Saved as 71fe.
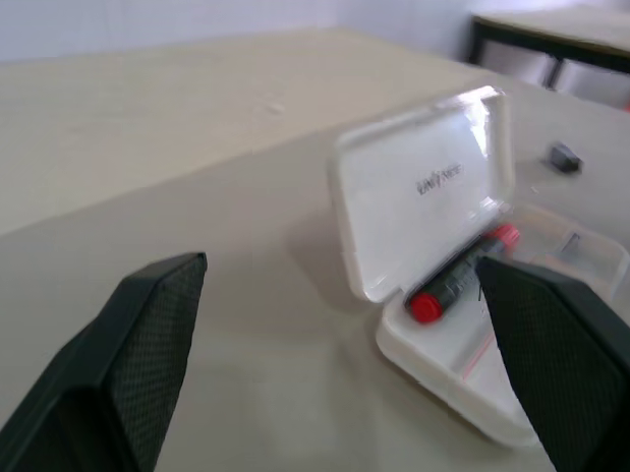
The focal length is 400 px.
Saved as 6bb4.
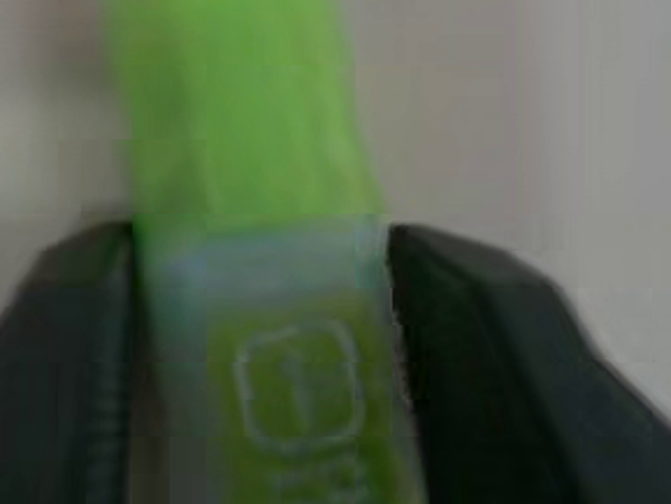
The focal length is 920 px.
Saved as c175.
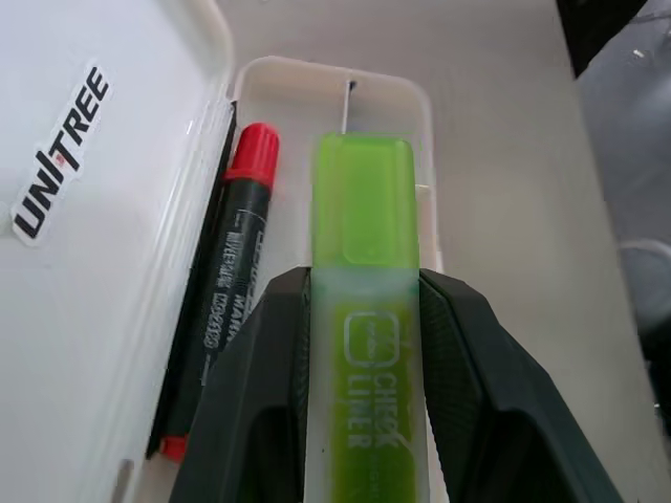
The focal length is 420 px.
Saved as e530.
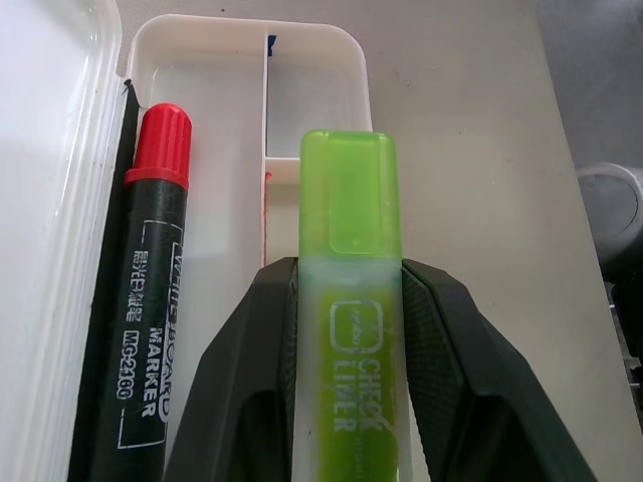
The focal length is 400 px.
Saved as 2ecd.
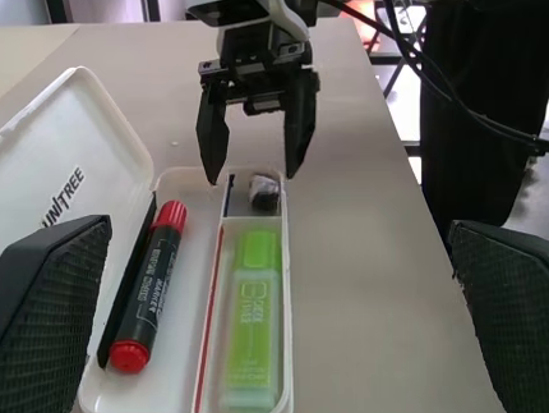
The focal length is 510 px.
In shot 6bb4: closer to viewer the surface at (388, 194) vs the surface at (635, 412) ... the surface at (635, 412)
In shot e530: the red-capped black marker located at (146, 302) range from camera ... 4.6 inches
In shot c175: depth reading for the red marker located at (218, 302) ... 5.5 inches
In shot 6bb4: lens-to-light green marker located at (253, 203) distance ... 3.6 inches
